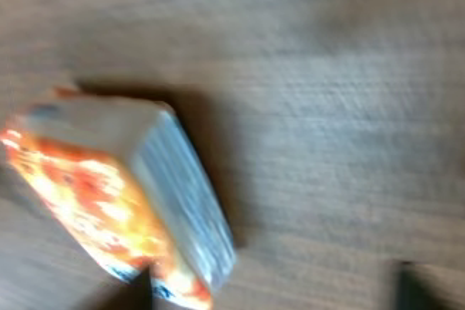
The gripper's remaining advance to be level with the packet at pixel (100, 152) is 26 mm.
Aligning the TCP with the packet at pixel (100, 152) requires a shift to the left.
